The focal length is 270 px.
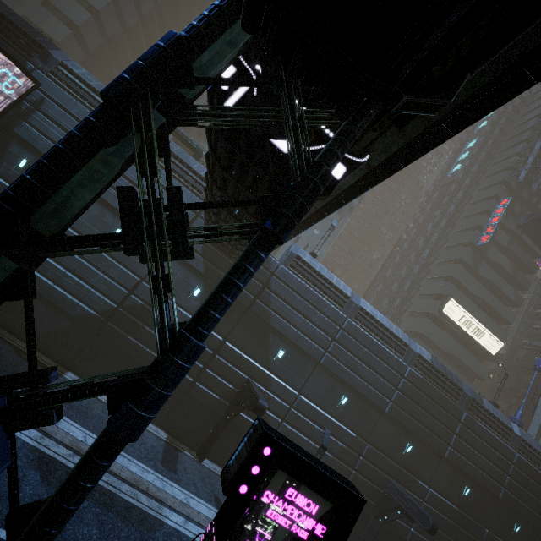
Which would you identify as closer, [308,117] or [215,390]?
[308,117]

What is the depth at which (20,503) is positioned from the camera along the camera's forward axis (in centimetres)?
728

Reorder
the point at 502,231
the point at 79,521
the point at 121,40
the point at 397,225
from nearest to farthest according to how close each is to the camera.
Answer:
the point at 79,521
the point at 121,40
the point at 502,231
the point at 397,225

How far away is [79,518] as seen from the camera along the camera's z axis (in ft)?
26.1

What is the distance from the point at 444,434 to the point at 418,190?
65250mm

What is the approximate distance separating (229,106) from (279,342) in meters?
14.9

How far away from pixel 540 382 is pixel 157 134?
56.9m

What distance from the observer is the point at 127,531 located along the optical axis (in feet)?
28.1

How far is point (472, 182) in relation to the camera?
144ft

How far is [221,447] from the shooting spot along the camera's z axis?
52.7 ft

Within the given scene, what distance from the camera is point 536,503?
69.5 ft

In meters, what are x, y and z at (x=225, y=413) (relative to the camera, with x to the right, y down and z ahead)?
(-2.63, 8.34, 15.75)

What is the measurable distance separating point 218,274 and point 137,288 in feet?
15.3

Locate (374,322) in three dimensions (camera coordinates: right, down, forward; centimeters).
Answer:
(761, 379, 1972)

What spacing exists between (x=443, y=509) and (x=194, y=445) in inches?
717

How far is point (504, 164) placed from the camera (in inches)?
1662

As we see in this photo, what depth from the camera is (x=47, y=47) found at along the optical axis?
1603 centimetres

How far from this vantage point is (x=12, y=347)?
42.9 ft

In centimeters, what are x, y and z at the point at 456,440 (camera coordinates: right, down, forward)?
(1364, 1252, 1989)

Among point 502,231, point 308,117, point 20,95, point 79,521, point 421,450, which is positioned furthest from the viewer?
point 502,231

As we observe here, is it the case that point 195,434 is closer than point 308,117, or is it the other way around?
point 308,117

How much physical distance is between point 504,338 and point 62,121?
51965mm

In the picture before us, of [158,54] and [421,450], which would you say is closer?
[158,54]
